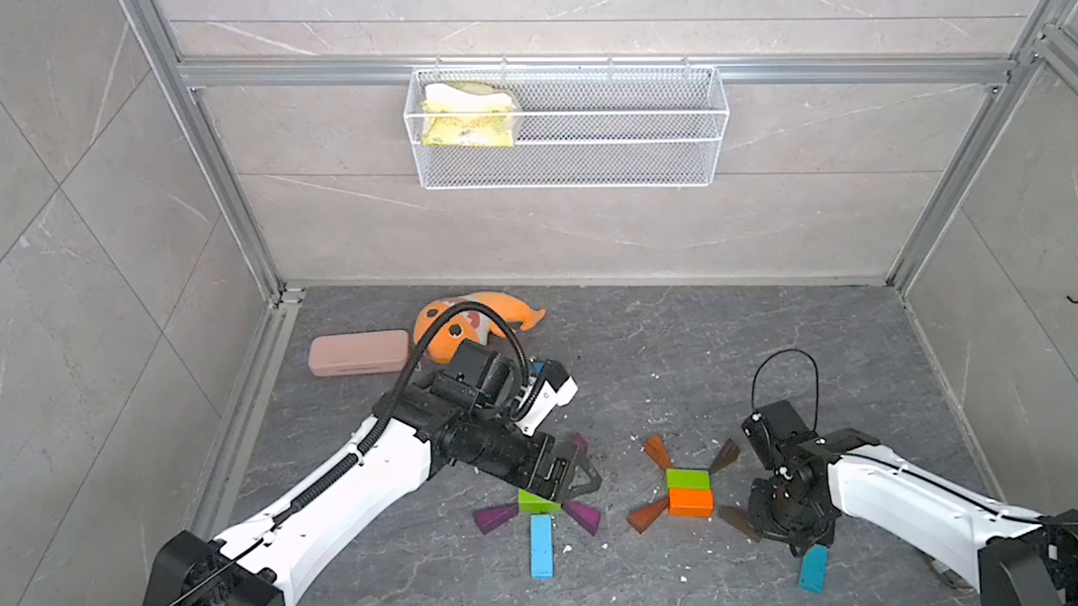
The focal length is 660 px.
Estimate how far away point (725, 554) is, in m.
0.90
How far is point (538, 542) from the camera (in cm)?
90.1
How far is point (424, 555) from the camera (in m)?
0.91
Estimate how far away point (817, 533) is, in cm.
79.7
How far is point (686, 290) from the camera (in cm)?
122.7
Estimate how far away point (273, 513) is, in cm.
48.0
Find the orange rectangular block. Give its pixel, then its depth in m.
(683, 502), 0.917 m
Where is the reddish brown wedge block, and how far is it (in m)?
(641, 518), 0.912 m
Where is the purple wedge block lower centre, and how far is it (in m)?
(590, 518), 0.920 m
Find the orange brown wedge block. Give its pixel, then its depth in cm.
(654, 447), 98.8 cm
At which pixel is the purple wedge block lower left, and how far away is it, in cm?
(487, 518), 91.9 cm
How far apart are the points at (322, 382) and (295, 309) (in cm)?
20.3
